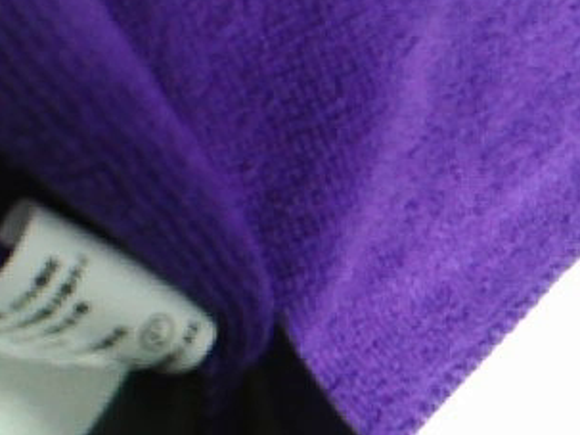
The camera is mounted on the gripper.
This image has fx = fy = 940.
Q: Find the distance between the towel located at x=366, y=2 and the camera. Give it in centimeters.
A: 11.7 centimeters
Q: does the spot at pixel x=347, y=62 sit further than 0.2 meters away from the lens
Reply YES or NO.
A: NO
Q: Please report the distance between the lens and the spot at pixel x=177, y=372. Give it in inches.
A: 4.0 inches
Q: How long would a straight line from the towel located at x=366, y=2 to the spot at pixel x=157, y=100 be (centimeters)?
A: 3.1 centimeters
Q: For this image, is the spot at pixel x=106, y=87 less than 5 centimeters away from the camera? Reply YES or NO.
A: NO
